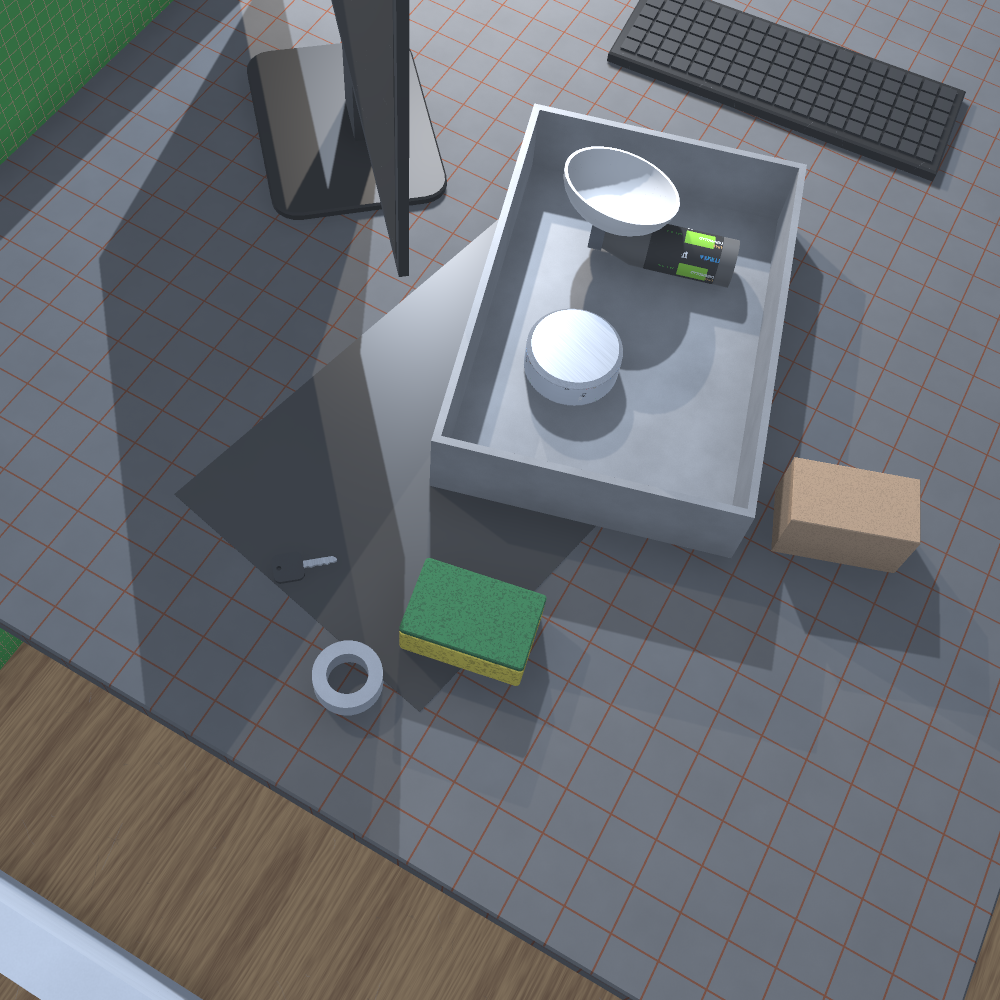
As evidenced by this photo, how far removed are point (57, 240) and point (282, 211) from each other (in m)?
0.207

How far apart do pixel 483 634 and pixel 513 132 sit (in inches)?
21.98

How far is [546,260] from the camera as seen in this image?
43.79 inches

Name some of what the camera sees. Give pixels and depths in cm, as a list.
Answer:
- box (846, 515): 94.4 cm
- keyboard (792, 80): 122.8 cm

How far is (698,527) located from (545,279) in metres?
0.297

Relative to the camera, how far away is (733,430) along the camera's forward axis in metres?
1.039

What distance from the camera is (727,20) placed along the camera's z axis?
1.266 m

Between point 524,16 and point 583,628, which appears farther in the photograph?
point 524,16

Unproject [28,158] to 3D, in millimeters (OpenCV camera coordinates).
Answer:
(-452, -327, 1130)

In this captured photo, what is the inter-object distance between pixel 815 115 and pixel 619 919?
81.8 centimetres

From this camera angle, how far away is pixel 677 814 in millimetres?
883

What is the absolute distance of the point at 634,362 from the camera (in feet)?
3.495

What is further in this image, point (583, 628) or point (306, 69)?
point (306, 69)

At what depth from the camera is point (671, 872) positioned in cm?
86.3

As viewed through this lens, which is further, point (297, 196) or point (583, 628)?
point (297, 196)

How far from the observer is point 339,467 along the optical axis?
0.998 meters

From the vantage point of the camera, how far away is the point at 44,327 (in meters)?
1.043

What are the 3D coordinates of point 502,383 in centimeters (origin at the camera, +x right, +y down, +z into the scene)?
(0.2, -10.3, 104.5)
